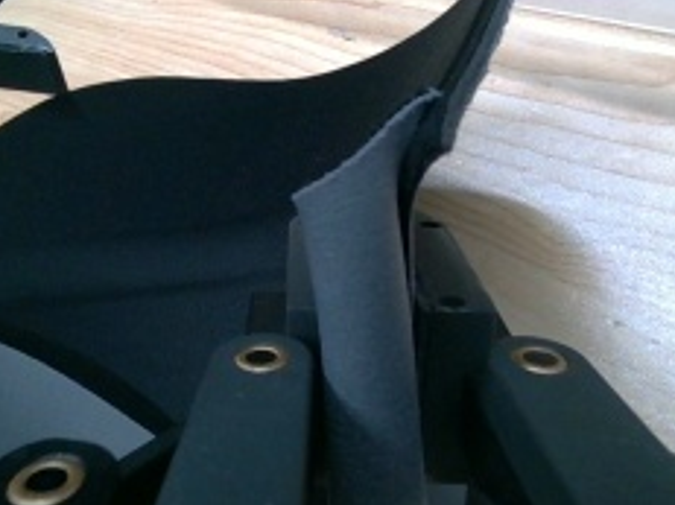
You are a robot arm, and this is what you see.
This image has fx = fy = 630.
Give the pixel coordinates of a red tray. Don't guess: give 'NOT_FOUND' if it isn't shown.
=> NOT_FOUND
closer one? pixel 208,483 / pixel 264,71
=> pixel 208,483
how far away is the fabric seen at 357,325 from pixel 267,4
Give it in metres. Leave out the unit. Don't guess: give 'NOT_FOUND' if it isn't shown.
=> 0.275
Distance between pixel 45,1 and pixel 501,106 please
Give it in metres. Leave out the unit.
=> 0.357
